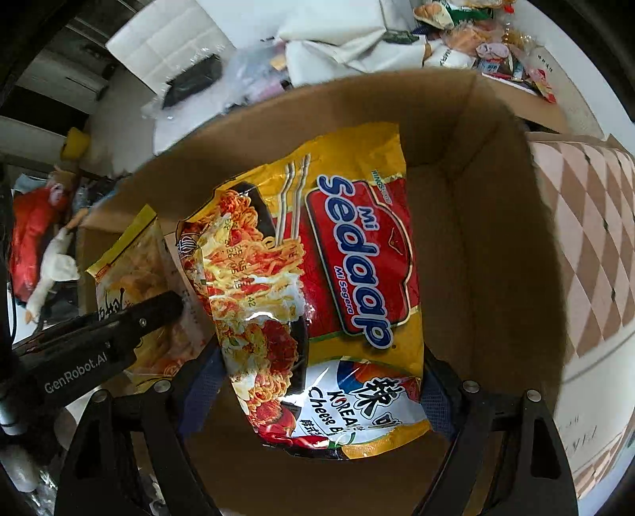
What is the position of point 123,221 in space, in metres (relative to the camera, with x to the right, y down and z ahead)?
(-0.184, -0.047, 0.178)

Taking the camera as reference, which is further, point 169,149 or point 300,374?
point 169,149

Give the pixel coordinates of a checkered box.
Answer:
(587, 246)

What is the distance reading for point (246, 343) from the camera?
0.090 m

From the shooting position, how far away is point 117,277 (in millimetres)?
118

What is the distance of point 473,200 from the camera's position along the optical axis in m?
0.131

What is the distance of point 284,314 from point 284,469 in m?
0.176

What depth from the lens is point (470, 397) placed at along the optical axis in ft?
0.205

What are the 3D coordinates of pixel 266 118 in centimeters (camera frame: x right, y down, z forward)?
(-2.5, -7.8, 10.6)

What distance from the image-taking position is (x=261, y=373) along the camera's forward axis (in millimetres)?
90

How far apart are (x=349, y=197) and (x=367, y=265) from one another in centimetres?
2.4

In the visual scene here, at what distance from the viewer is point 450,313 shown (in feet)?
0.550

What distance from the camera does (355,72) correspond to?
494 millimetres

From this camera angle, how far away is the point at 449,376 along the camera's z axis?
7.6 centimetres

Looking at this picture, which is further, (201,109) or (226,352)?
(201,109)

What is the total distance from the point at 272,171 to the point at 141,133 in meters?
1.091

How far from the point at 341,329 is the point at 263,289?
0.103 feet

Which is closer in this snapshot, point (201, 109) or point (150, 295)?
point (150, 295)

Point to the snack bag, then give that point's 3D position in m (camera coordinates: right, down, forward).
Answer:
(135, 286), at (-0.112, 0.010, 0.123)
